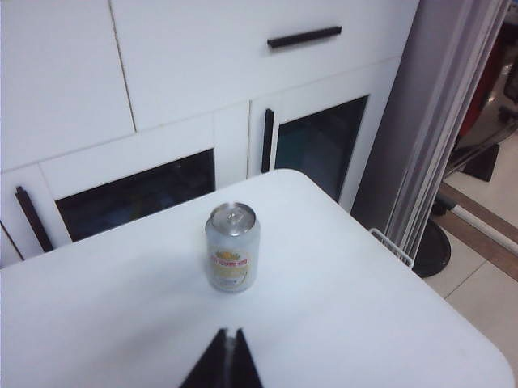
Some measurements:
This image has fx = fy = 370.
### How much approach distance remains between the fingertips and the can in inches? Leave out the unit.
11.0

